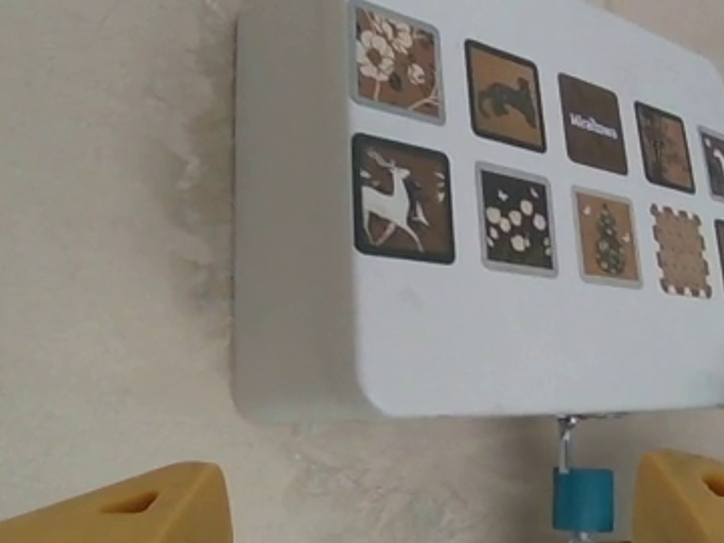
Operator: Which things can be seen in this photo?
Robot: White box with picture tiles, teal object, yellow gripper fingers
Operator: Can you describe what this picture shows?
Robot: A white box decorated with square brown, black and white pictures rests on a pale mottled surface, with a small teal object beside it and yellow gripper fingers at the bottom corners.
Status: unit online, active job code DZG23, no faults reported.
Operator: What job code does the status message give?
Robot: DZG23
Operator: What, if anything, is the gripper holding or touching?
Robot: Nothing that can be seen
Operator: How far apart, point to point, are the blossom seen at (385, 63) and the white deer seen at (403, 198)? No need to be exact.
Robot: 5 centimeters.
